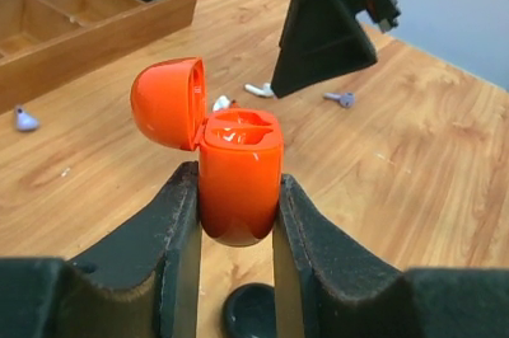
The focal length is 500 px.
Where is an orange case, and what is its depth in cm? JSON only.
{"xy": [239, 141], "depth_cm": 11.5}
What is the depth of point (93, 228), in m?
0.338
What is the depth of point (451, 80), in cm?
65.9
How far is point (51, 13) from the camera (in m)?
0.469
